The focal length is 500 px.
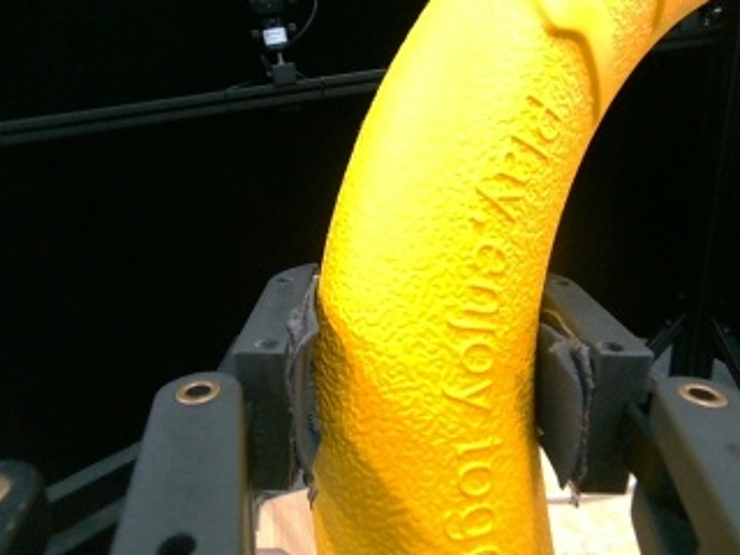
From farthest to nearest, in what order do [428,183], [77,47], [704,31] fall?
[704,31]
[77,47]
[428,183]

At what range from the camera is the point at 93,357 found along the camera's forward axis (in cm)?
112.6

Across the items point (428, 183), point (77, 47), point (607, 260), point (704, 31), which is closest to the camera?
point (428, 183)

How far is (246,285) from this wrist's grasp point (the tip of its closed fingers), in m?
1.068

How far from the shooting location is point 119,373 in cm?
114.8

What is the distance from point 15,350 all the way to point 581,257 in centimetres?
140.9

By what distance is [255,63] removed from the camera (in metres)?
0.983

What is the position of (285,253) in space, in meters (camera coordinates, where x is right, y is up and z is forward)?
(-0.189, 0.055, 1.134)

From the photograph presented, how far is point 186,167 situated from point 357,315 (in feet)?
3.389

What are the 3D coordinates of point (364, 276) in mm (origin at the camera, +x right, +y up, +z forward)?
(-1, 0, 79)

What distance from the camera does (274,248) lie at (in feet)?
3.688

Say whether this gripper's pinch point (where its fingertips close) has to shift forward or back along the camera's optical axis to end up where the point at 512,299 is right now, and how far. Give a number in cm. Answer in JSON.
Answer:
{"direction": "back", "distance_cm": 3.5}

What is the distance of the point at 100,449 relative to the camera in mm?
1192

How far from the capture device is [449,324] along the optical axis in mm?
76

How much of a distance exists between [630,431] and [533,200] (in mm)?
37

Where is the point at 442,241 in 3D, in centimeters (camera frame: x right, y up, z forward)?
(1.1, 0.5, 7.5)

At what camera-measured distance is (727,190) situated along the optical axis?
1143 millimetres

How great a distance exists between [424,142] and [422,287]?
2.2 cm

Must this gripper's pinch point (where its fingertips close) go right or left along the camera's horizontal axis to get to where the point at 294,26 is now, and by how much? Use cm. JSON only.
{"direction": "left", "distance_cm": 15.2}

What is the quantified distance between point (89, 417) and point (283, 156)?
0.753m

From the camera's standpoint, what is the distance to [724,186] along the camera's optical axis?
1138mm

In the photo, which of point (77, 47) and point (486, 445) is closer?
point (486, 445)

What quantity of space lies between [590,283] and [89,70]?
4.300ft

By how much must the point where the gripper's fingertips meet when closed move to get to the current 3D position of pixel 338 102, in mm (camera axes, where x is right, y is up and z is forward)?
(-74, 364, 917)

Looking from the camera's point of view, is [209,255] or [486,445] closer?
[486,445]

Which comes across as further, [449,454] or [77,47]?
[77,47]

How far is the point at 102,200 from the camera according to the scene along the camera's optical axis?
1.010 meters
